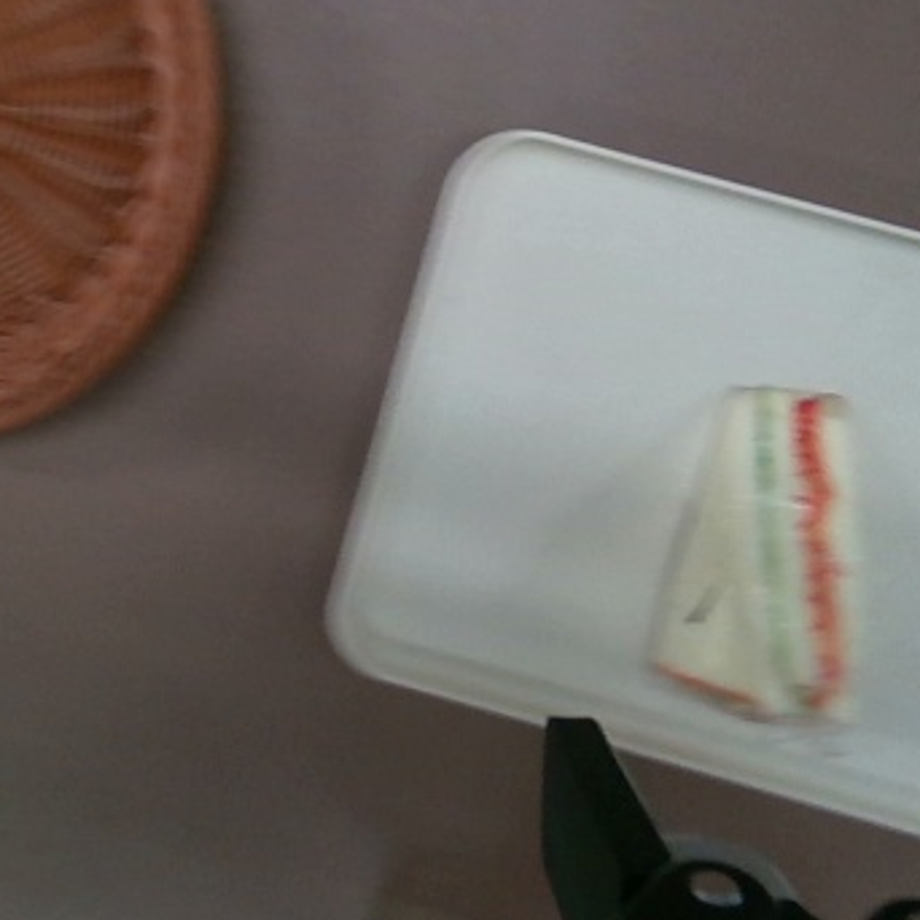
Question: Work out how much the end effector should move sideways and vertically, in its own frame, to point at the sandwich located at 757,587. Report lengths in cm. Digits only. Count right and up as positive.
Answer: 21.5, -9.0

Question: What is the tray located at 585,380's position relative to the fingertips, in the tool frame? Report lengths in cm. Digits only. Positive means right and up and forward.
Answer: 13.3, 0.6, 31.5

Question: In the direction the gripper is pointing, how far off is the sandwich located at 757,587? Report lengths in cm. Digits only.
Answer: 30.6

